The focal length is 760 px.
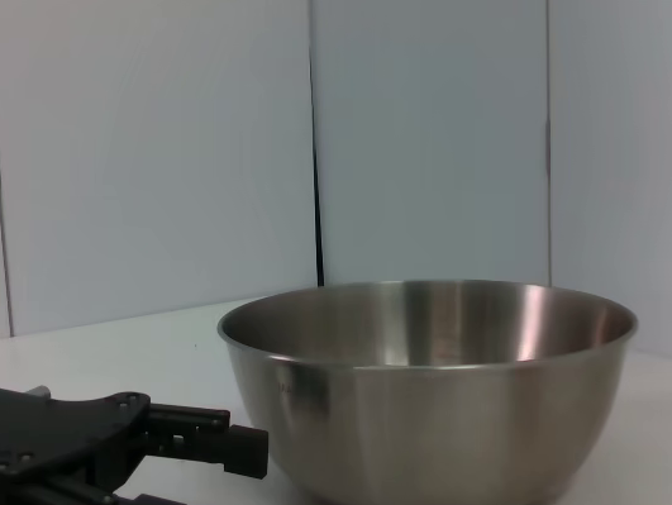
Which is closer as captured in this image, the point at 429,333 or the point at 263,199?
the point at 429,333

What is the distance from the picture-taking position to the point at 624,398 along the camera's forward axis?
551 millimetres

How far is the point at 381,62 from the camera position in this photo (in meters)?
0.899

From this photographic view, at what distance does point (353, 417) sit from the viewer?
12.91 inches

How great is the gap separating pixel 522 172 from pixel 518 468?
44.7cm

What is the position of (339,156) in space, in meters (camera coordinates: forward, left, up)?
(0.999, -0.005, 0.126)

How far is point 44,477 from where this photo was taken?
261 millimetres

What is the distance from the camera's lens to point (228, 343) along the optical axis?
374mm

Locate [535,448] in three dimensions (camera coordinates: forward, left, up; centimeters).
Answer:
(33.8, -8.7, -8.5)

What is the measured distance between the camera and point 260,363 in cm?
34.9

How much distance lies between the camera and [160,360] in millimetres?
705

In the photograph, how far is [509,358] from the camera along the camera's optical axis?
477mm

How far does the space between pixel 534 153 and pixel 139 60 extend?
0.461 metres

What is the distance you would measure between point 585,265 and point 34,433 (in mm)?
536

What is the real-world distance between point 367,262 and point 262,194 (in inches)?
6.48

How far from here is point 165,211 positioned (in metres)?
0.920

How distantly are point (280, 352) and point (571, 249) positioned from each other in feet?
1.140

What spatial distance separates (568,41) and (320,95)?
1.340 ft

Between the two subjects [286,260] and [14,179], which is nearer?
[14,179]

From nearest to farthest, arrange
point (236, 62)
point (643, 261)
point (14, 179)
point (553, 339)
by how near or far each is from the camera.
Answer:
1. point (553, 339)
2. point (643, 261)
3. point (14, 179)
4. point (236, 62)

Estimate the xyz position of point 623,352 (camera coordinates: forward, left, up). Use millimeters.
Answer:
(356, -131, -46)

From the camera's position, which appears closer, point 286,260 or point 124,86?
point 124,86

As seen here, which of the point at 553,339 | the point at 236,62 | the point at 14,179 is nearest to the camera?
the point at 553,339
